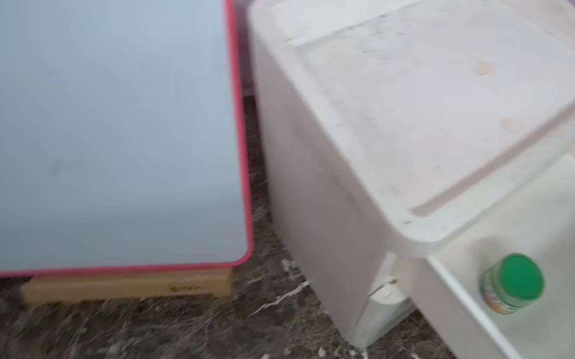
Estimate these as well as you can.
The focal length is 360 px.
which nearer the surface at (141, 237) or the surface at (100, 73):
the surface at (100, 73)
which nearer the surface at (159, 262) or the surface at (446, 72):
the surface at (446, 72)
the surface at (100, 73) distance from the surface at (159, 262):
18cm
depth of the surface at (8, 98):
31cm
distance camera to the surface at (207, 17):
28cm
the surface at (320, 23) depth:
29cm
